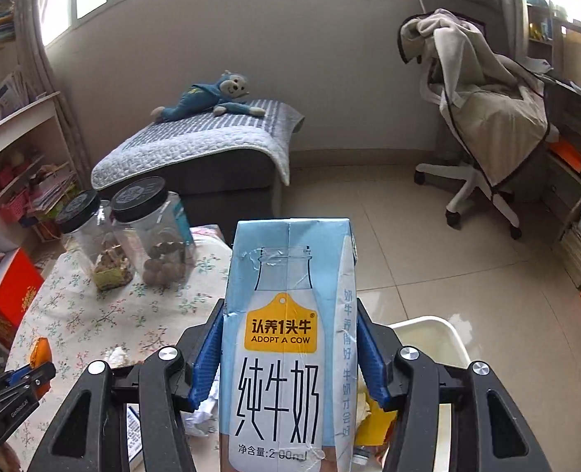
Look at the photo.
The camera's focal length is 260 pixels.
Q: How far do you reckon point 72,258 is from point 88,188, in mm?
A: Just about 949 mm.
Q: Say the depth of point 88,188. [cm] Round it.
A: About 108 cm from the camera.
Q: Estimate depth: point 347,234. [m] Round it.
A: 0.10 m, roughly.
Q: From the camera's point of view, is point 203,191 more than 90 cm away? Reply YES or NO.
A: NO.
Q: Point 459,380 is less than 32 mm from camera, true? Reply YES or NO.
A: NO.
